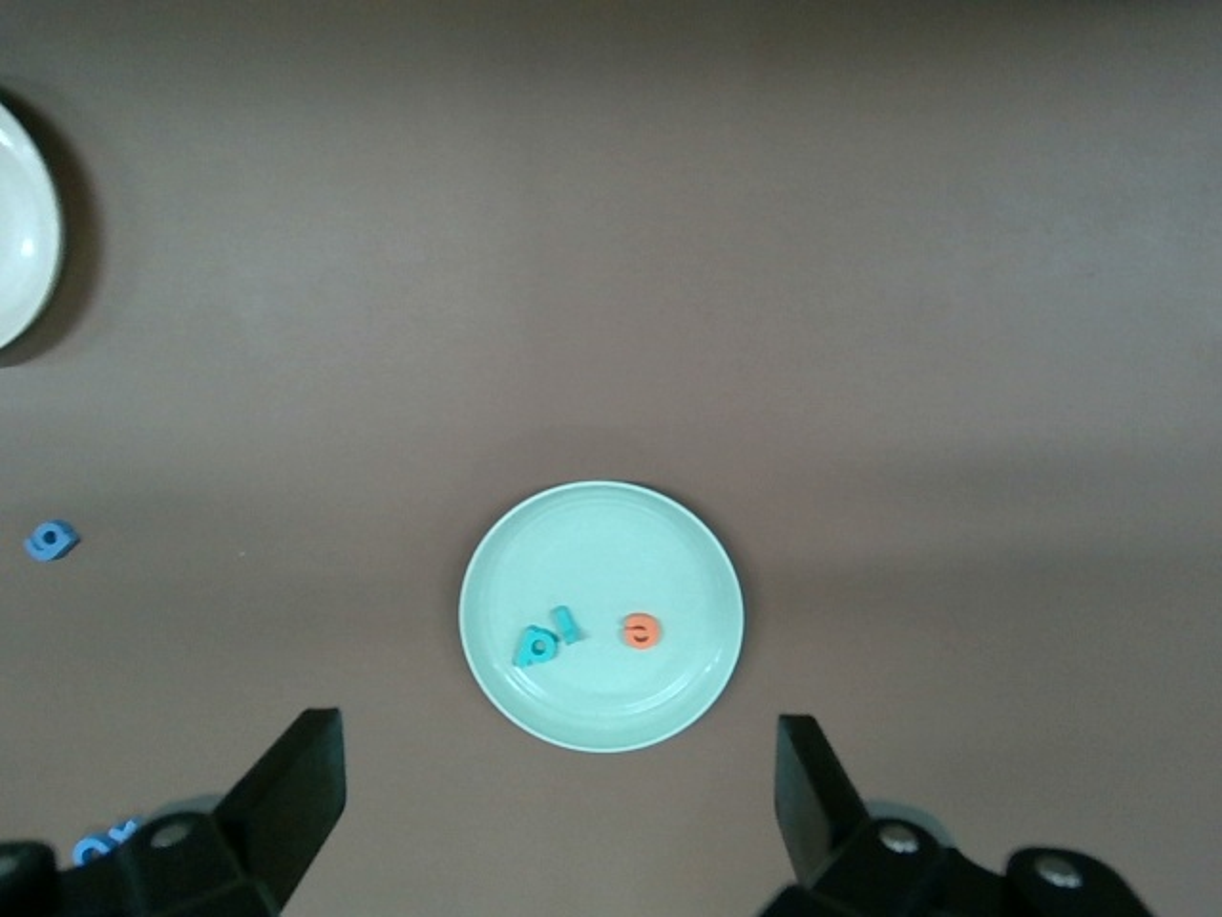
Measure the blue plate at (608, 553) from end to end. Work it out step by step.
Real span ~ 19.7 cm
Endpoints: (461, 617), (741, 617)
Span in pixels = 741 - 461 = 280 px
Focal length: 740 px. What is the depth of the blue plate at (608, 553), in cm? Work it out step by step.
Depth = focal length * real span / span in pixels = 740 * 19.7 / 280 = 52.1 cm
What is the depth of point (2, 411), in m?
0.545
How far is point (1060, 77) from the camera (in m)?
0.471
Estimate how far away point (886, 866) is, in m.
0.099
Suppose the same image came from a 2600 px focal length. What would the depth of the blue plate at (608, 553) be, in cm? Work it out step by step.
Depth = focal length * real span / span in pixels = 2600 * 19.7 / 280 = 182.9 cm
